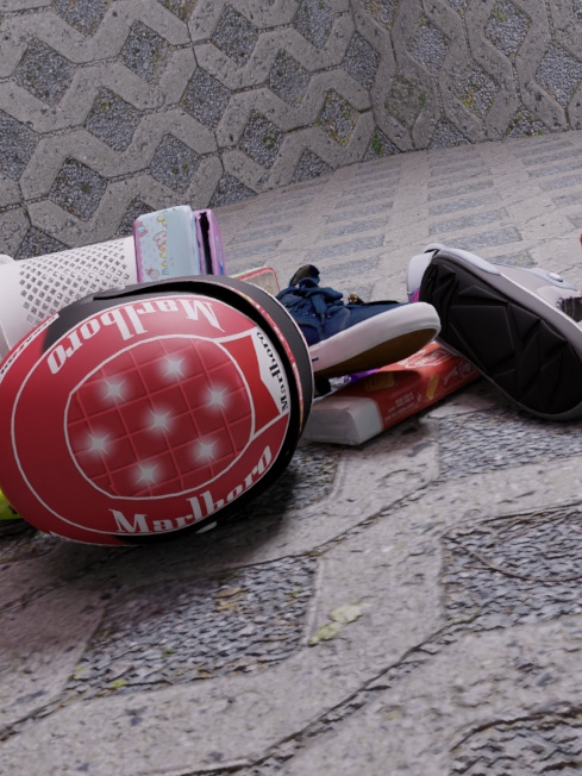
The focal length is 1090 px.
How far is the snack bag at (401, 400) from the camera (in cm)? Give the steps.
Endpoints: (305, 439), (459, 356)
True span ≈ 16.6 cm
Apparent span = √((459 - 305)² + (439 - 356)²) = 175 px
Distance = focal length × true span / apparent span = 1090 × 16.6 / 175 = 103.4 cm
